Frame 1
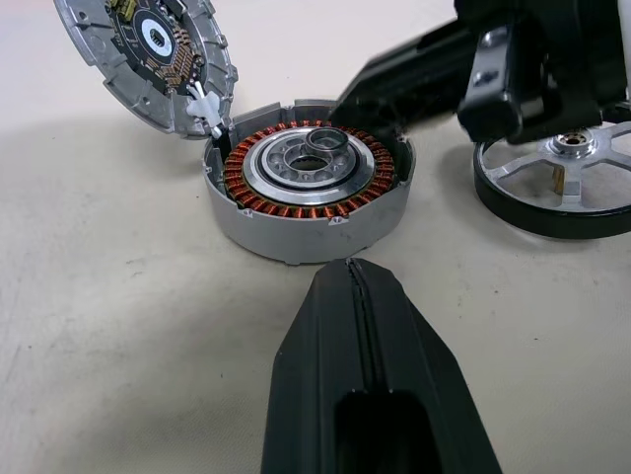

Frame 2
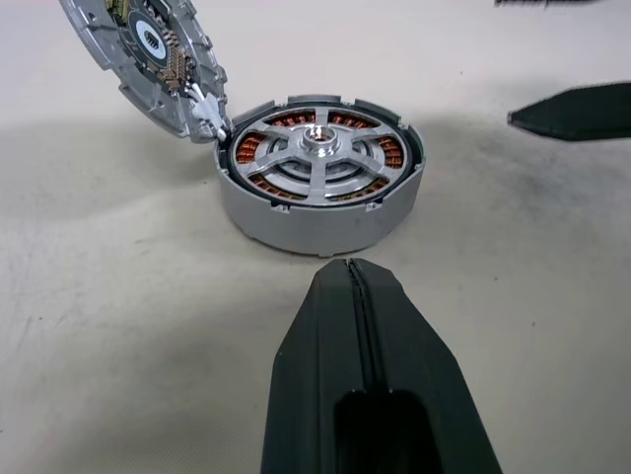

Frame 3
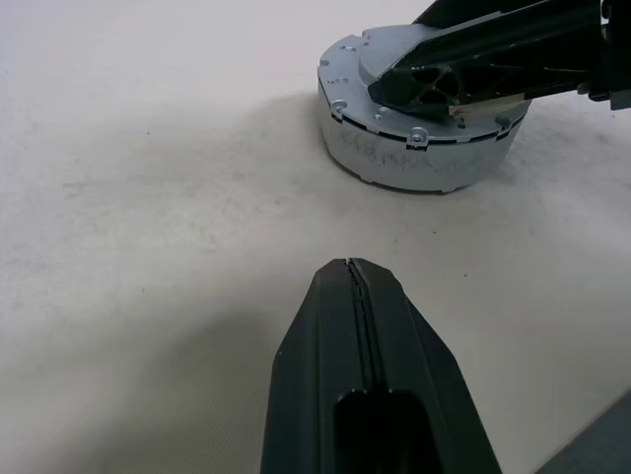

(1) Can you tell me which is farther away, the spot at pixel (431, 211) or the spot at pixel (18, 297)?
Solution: the spot at pixel (431, 211)
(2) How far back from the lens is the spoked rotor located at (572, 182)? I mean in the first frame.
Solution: 16.0 centimetres
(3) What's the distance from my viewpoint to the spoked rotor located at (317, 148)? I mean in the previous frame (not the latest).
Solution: 16.9 centimetres
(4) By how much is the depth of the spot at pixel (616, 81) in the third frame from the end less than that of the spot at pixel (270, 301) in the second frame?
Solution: 4.0 centimetres
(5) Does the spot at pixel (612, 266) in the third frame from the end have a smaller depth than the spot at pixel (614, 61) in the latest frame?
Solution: no
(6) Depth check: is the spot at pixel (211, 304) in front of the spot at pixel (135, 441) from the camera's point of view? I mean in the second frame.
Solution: no
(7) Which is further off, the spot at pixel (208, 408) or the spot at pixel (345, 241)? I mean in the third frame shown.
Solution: the spot at pixel (345, 241)
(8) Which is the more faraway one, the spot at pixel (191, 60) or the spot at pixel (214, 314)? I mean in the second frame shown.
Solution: the spot at pixel (191, 60)
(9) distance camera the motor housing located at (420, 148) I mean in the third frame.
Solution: 14.4 centimetres
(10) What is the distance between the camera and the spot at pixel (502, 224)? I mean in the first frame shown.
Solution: 17.7 centimetres
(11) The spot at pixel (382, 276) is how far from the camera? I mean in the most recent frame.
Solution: 8.1 centimetres
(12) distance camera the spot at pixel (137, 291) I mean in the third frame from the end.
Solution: 15.3 centimetres
